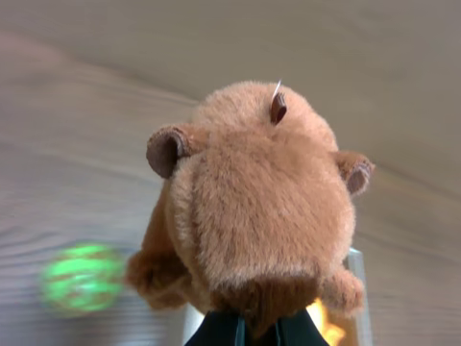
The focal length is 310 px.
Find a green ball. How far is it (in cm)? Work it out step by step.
Location: (82, 280)
Endpoints: (82, 244), (82, 313)
Span in the image = 313 - 244 = 69 px
True span ≈ 6.0 cm
Distance = focal length * true span / span in the image = 310 * 6.0 / 69 = 27.0 cm
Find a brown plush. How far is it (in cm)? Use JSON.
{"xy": [242, 254], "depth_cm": 6.8}
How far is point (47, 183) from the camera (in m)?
0.347
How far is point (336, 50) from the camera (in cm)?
41.4
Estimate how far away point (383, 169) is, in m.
0.649
